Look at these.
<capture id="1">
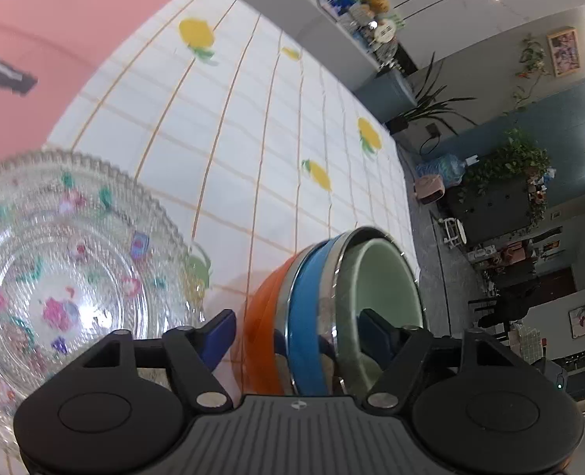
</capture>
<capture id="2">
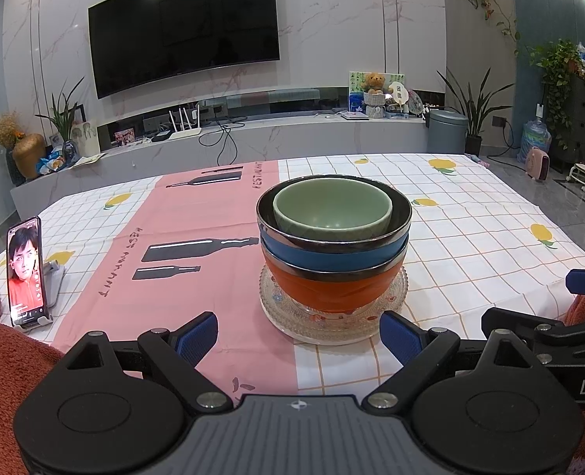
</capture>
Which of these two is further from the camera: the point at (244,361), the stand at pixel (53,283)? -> the stand at pixel (53,283)
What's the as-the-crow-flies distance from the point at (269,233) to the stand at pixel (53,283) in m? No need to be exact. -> around 0.38 metres
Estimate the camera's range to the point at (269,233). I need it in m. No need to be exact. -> around 0.21 metres
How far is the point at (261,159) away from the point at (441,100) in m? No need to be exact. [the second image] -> around 1.35 metres
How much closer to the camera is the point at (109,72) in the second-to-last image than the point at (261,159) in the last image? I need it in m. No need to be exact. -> 1.50 metres
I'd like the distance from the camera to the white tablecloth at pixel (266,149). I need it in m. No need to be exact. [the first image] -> around 0.27 metres
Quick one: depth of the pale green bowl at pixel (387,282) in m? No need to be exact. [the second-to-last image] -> around 0.18 metres
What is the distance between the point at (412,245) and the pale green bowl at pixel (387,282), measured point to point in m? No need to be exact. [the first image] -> around 0.35 metres
